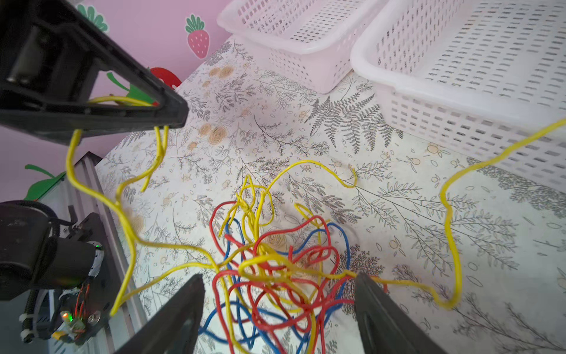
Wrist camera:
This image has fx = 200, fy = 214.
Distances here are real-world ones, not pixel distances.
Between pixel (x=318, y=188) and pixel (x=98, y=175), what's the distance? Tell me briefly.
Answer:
19.3 in
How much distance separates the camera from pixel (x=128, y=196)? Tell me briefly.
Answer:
Looks like 14.8 in.
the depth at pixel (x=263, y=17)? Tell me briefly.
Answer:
Somewhere near 15.7 in.
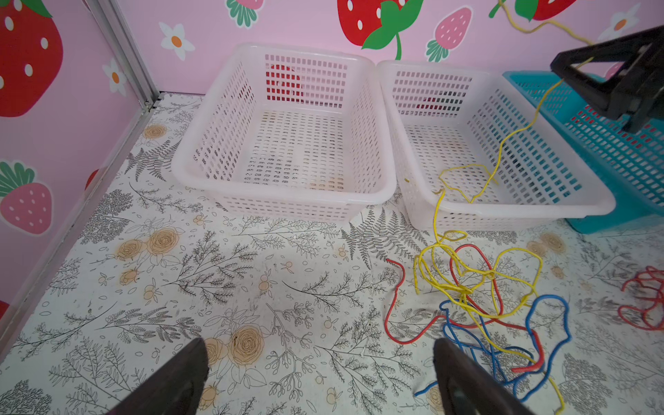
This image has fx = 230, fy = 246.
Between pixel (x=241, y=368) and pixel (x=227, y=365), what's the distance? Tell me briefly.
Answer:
0.6 in
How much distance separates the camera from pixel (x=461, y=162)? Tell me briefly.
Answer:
Looks like 18.4 in.
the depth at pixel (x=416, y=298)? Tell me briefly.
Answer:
Somewhere near 12.3 in.
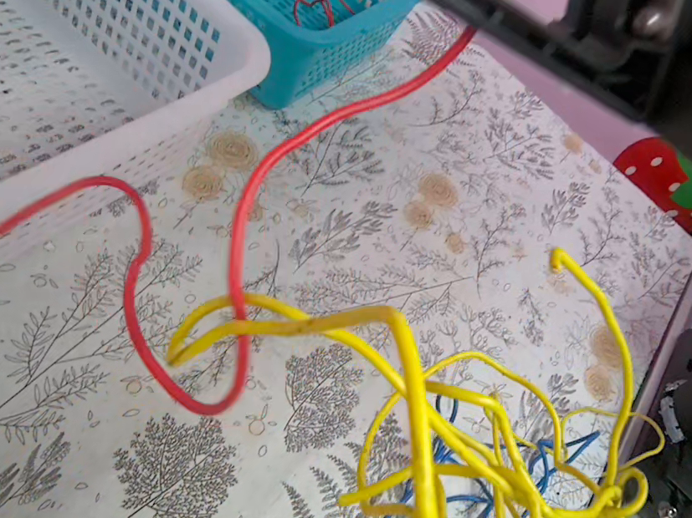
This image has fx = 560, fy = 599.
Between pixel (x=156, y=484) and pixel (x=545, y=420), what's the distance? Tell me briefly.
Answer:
10.4 in
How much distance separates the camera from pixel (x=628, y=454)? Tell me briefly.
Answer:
Looks like 16.4 in.
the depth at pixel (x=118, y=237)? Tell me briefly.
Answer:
Somewhere near 15.7 in.
